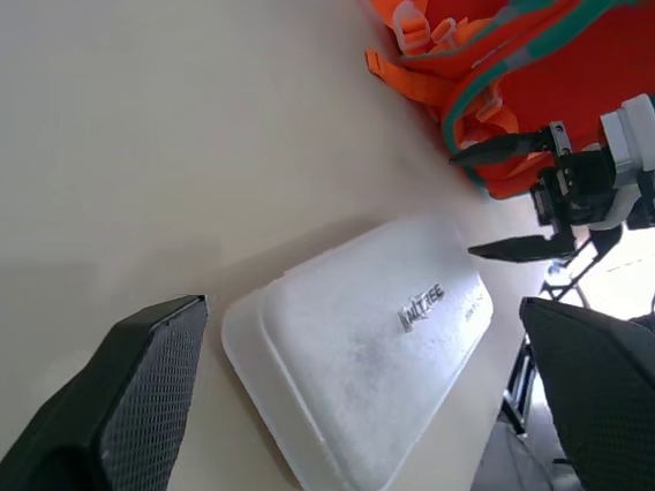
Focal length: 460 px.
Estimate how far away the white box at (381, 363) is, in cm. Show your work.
True size: about 8.6 cm
Opposite edges: (320, 255), (421, 434)
Size in pixels = sqrt((421 - 320)^2 + (434 - 255)^2) = 206 px
Depth = focal length * true size / size in pixels = 460 * 8.6 / 206 = 19.2 cm
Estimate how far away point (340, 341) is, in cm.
17.4
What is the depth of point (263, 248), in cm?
22.0
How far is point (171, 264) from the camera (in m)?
0.173
